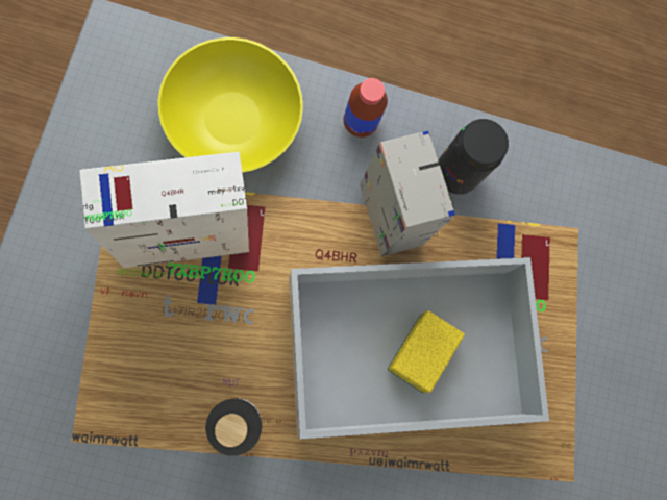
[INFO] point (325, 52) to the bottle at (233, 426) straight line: 1515 millimetres.
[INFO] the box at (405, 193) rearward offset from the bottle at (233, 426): 125 millimetres.
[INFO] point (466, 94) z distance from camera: 2060 millimetres.
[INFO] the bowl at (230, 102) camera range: 1008 millimetres.
